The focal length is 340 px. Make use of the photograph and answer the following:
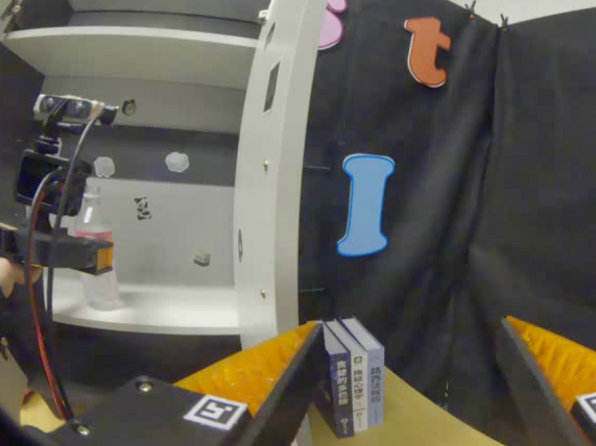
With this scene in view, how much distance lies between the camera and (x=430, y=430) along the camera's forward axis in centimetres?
51.8

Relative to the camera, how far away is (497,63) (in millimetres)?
875

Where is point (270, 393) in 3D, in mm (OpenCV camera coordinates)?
(-14, 65, 100)

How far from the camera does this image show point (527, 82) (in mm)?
763

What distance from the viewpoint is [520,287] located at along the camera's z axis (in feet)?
2.529

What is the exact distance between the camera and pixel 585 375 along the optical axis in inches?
2.73

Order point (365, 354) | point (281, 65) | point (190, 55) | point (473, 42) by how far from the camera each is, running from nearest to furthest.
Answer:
point (281, 65) → point (190, 55) → point (365, 354) → point (473, 42)

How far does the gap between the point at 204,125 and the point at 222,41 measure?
0.273 metres

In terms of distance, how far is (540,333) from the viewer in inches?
4.15

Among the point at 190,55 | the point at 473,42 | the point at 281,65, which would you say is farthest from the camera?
the point at 473,42

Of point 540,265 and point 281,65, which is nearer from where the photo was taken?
point 281,65

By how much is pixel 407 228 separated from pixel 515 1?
1240mm

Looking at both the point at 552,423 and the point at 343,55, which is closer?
the point at 552,423

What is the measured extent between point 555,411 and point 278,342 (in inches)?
4.43

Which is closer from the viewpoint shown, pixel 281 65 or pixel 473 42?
pixel 281 65

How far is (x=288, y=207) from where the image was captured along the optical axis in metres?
0.196

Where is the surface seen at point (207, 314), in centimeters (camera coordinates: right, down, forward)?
(-16.0, 17.0, 52.9)

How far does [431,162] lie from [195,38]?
0.741 m

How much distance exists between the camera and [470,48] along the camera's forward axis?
842 millimetres

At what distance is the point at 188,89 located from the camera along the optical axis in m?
0.598

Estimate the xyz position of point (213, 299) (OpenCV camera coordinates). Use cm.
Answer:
(-16.3, 15.9, 59.4)

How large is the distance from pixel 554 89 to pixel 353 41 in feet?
2.016

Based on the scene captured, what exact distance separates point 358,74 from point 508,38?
0.636 metres
